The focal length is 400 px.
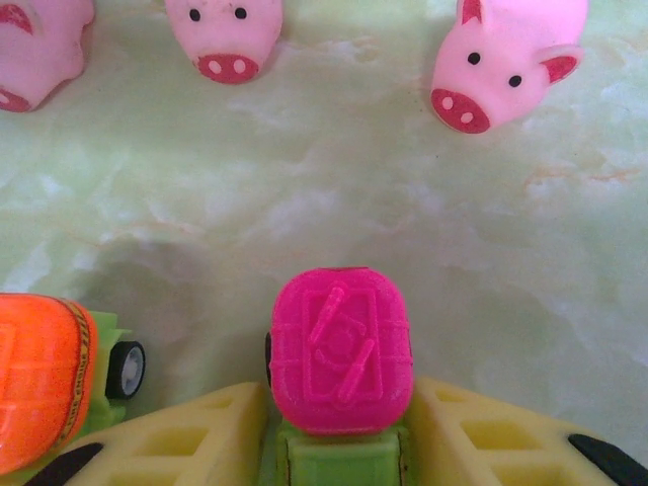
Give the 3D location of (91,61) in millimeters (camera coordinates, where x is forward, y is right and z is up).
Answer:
(118, -71, 55)

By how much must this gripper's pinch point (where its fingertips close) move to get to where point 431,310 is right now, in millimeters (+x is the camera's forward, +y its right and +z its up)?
(10, 26, 19)

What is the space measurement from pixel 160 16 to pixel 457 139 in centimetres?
9.9

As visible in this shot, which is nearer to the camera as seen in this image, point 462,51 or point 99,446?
point 99,446

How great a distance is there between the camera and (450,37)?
0.341ft

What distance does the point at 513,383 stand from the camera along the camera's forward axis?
3.88 inches

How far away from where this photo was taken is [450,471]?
0.064 m

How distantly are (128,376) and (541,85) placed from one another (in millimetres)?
121

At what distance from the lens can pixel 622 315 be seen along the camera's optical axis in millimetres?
103

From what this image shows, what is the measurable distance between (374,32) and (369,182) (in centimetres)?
5.1

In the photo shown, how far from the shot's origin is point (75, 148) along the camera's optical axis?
111mm

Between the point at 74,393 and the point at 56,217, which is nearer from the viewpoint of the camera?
the point at 74,393

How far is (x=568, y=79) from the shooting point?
0.396 ft

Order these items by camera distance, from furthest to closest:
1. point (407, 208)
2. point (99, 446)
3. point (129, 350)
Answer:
1. point (407, 208)
2. point (129, 350)
3. point (99, 446)

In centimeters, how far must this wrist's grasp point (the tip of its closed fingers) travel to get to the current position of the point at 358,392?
2.8

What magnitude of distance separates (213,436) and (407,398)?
0.034 metres

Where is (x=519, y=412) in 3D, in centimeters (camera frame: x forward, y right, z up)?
(7.1, 3.5, -3.1)

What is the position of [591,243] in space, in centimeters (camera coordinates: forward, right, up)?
(10.8, 7.3, 0.0)

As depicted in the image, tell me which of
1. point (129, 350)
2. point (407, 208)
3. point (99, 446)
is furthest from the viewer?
point (407, 208)

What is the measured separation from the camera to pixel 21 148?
110mm

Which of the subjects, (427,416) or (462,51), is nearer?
(427,416)

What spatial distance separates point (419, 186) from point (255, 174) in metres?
0.046

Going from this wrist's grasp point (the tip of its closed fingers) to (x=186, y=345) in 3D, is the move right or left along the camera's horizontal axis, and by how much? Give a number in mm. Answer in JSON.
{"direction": "left", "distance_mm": 37}

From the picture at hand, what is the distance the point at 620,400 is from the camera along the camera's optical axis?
9.8 centimetres

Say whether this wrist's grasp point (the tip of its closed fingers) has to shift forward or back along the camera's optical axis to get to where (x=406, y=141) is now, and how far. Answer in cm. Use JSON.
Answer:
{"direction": "forward", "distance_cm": 2.1}

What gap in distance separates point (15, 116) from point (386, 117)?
0.352 feet

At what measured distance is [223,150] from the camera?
0.112 meters
